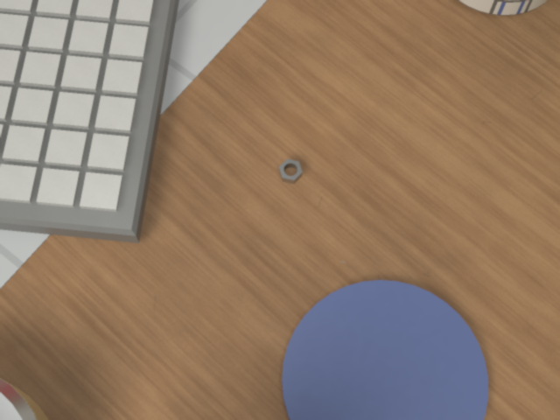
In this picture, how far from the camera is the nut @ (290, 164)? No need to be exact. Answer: 41cm
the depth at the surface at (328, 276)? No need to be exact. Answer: 39cm
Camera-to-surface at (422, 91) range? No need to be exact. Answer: 42cm
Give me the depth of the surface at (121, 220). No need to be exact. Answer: 38cm
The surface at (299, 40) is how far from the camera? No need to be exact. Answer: 43cm
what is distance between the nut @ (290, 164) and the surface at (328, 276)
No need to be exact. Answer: 5cm
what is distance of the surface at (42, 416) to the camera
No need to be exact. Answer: 36cm
